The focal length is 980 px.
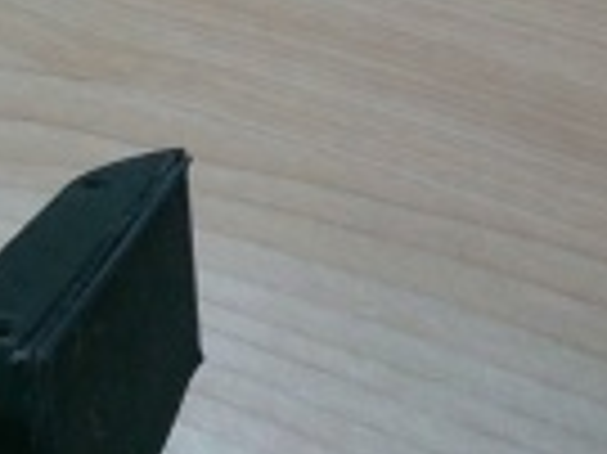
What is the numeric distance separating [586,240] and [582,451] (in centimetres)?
4.0

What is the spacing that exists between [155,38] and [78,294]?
154 millimetres

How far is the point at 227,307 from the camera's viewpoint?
7.00 inches

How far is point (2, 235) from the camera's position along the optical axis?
0.644 ft

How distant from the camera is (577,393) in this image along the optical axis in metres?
0.157

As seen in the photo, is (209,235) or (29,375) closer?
(29,375)

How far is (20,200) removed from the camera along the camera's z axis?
0.201 m

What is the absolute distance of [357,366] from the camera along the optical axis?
0.167 meters

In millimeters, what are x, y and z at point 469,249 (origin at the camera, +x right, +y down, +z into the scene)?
(31, 4, 176)

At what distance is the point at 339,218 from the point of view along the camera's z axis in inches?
7.28

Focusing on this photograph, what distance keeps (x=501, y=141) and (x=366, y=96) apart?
0.030 m

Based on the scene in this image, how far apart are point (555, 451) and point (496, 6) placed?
102mm

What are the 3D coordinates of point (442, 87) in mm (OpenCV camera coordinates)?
(29, -29, 199)

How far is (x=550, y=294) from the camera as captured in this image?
0.168 metres

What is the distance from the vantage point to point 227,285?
0.593 feet

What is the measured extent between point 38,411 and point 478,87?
5.72 inches

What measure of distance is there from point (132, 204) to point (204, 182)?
0.348ft

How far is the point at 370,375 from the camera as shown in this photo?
0.166m

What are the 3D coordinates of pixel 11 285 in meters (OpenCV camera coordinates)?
(-0.021, 0.004, 0.077)
